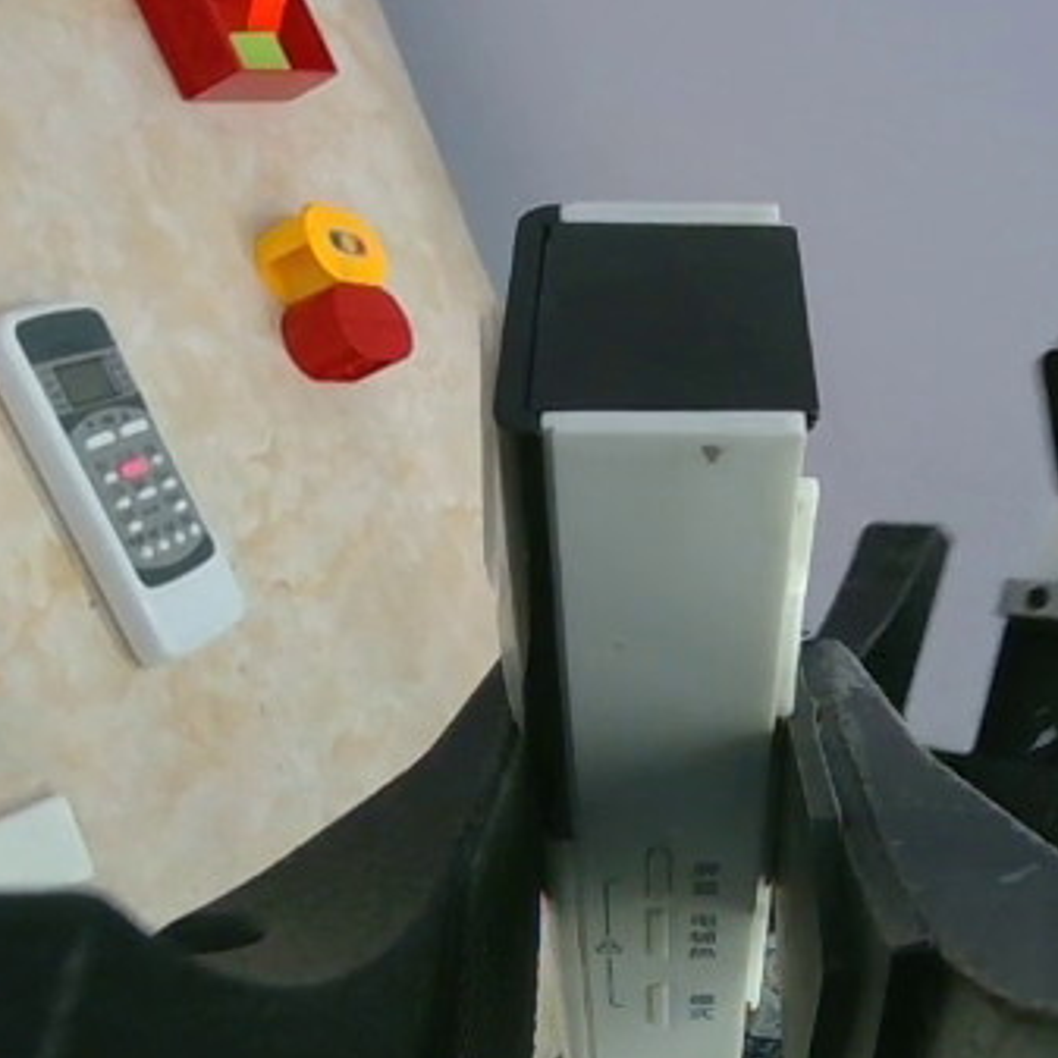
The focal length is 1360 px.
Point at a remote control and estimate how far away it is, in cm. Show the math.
Position in the image: (45, 346)
Edge pixels: (29, 310), (196, 644)
Size in the image = sqrt((196 - 29)^2 + (644 - 310)^2) = 373 px
Real size ≈ 13.1 cm
Depth = focal length * real size / size in the image = 1360 * 13.1 / 373 = 47.8 cm
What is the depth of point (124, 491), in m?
0.48
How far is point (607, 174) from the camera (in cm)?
89.4
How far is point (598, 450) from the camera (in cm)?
9.4
